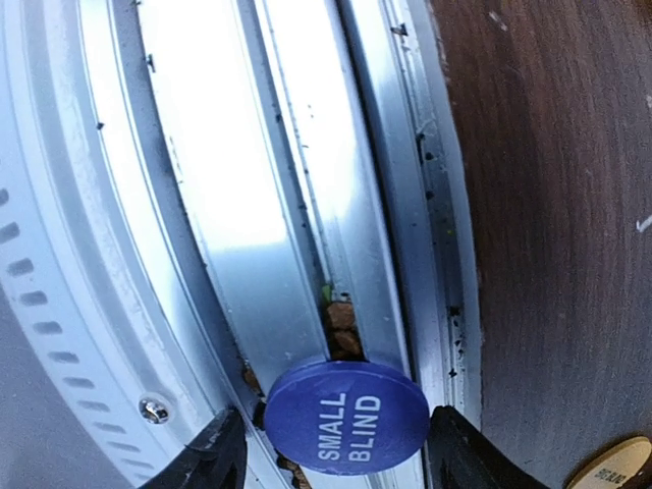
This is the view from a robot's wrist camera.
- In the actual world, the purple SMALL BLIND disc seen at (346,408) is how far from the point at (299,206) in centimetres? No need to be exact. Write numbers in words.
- Five centimetres
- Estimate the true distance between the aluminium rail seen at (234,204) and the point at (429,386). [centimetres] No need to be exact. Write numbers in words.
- Seven centimetres
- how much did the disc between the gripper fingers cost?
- Can't tell its price from the photo.
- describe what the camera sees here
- A gripper's black fingers are around a blue-purple disc reading SMALL BLIND, above metal sliding-door-style tracks with brown bits in the grooves, with a dark wood-grain surface and part of another disc to the right.
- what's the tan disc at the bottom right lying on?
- the dark wood-grain surface
